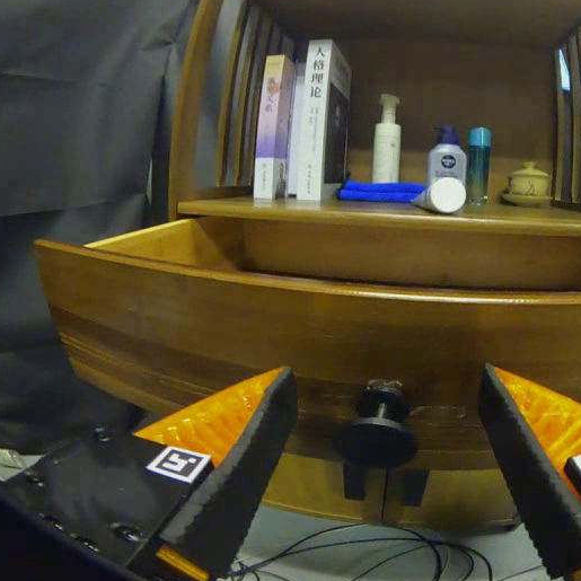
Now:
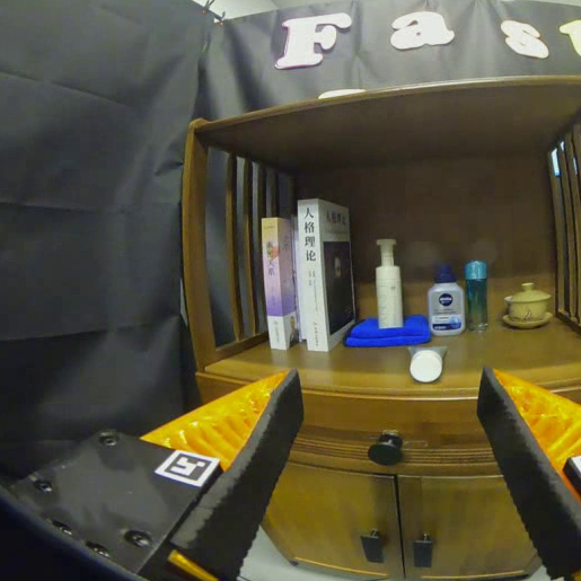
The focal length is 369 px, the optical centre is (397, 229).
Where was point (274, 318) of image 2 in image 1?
[263, 160]
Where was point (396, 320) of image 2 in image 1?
[393, 178]
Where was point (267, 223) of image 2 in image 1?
[273, 61]
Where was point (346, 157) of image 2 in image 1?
[358, 22]
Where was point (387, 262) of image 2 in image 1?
[388, 120]
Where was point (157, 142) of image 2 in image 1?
[149, 23]
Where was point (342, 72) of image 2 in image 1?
out of view
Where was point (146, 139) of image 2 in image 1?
[139, 19]
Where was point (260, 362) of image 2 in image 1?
[240, 206]
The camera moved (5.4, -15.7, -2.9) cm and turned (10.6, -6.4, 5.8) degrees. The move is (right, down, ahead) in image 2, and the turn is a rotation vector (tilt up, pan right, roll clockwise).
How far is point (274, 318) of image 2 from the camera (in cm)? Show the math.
Match in image 1: (263, 160)
Lens distortion: too large to triangulate
Estimated depth ≈ 53.9 cm
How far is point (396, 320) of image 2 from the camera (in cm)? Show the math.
Match in image 1: (393, 178)
Lens distortion: too large to triangulate
Estimated depth ≈ 61.4 cm
